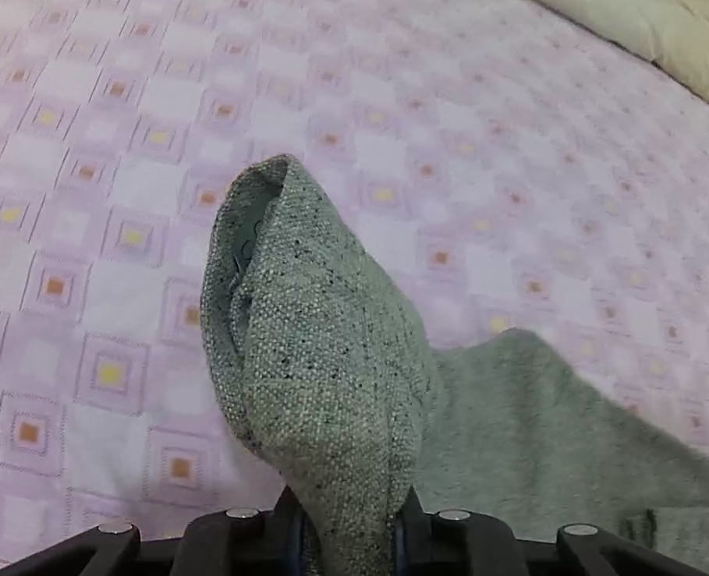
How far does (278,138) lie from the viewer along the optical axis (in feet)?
1.34

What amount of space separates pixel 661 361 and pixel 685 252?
179 mm

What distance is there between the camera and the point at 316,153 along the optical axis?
0.41 m

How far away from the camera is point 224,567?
3.19 inches

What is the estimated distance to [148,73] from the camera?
39.8cm

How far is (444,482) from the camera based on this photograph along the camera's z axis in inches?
12.16

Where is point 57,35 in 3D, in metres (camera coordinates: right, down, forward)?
(-0.226, -0.203, 0.388)

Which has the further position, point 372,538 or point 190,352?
point 190,352

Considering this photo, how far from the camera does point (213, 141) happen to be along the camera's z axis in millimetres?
385

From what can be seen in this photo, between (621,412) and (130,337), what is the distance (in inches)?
13.04

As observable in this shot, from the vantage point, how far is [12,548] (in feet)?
0.71

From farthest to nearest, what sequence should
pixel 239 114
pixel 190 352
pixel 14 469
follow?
pixel 239 114 → pixel 190 352 → pixel 14 469

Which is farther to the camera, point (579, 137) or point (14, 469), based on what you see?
point (579, 137)

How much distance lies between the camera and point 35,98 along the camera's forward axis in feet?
1.15

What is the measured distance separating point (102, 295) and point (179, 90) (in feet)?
0.58

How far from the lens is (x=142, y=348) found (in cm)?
29.3

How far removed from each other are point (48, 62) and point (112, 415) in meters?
0.27

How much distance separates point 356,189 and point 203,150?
0.352 feet

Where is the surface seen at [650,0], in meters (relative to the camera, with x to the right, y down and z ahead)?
(0.492, -0.506, 0.830)

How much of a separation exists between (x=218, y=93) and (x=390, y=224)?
0.524ft

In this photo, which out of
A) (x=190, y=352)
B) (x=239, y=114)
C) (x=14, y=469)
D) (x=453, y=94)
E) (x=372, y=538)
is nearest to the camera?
(x=372, y=538)

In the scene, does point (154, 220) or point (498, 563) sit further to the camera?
point (154, 220)

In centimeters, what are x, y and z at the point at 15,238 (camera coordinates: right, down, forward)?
(-19.0, -3.3, 29.6)
